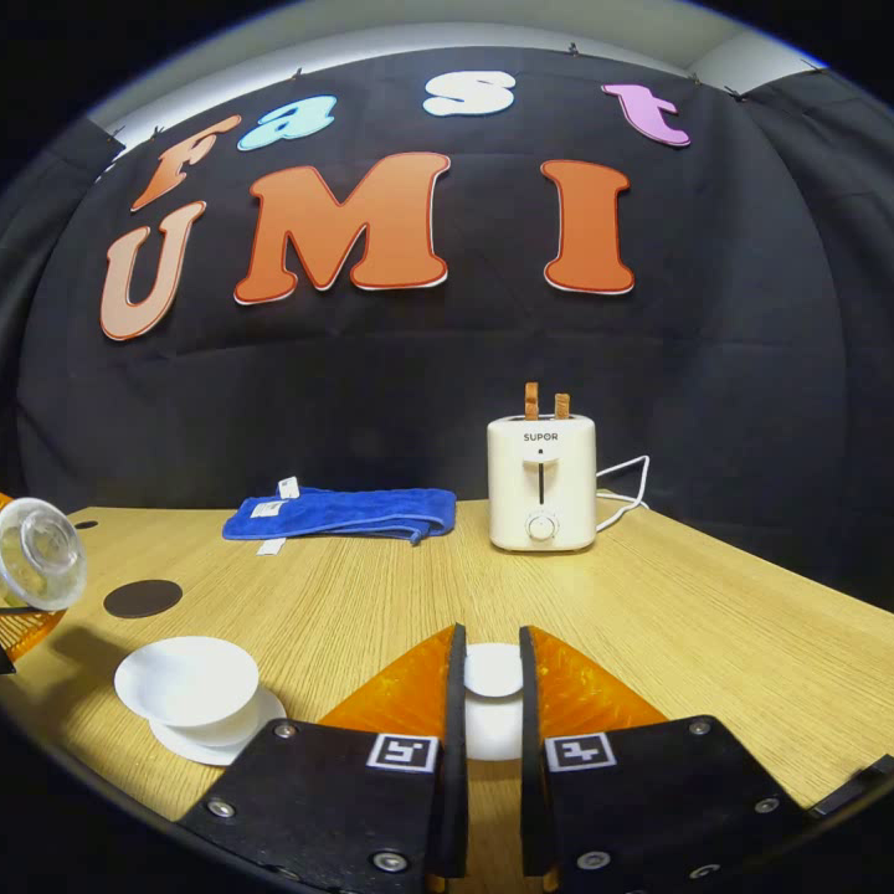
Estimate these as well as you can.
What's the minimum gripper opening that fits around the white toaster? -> about 0.12 meters
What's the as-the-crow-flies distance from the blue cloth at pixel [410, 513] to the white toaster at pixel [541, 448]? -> about 0.23 meters
